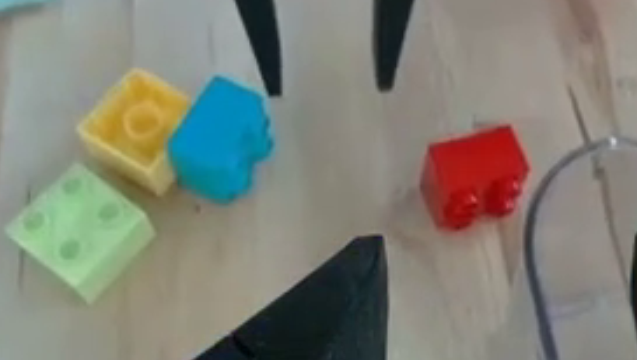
Prompt: Measure the straight-line distance from point (71, 47) to point (537, 237). Measure in inches. Return JSON.
Response: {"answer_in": 7.8}

Prompt: Measure the straight-line distance from point (285, 241) to point (106, 335). Measure in inches. Return JSON.
Response: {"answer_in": 2.6}

Prompt: Tell me the distance from the viewpoint to point (178, 270). Measure in inches. Return JSON.
Response: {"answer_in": 10.9}

Prompt: How much is the distance from point (152, 284) to point (358, 225)? Measure in inches. Return JSON.
Response: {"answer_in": 2.9}

Prompt: Check whether the distance from the camera to point (71, 47) exceeds 30 inches. Return JSON.
Response: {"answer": false}

